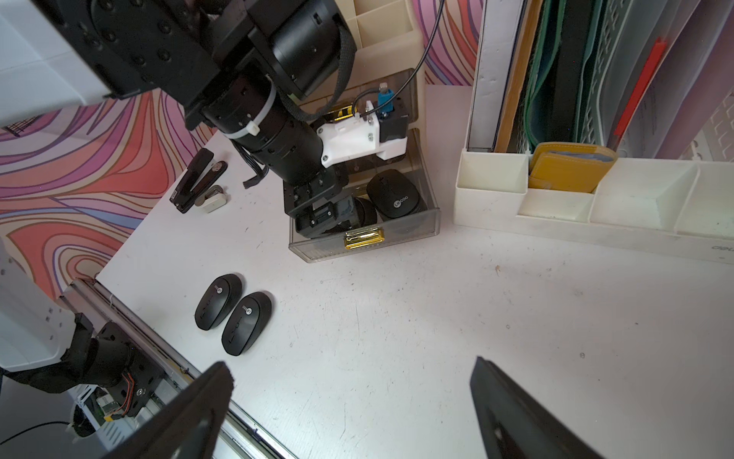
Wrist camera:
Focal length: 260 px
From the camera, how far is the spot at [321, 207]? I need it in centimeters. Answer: That's 29.6 centimeters.
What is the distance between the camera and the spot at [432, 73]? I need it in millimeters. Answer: Around 614 millimeters.
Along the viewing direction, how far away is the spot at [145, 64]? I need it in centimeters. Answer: The depth is 16.2 centimeters.
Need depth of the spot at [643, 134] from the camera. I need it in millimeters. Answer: The depth is 318 millimeters.
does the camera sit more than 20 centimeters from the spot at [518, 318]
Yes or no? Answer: Yes
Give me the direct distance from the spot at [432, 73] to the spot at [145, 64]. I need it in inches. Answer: About 23.9 inches apart.
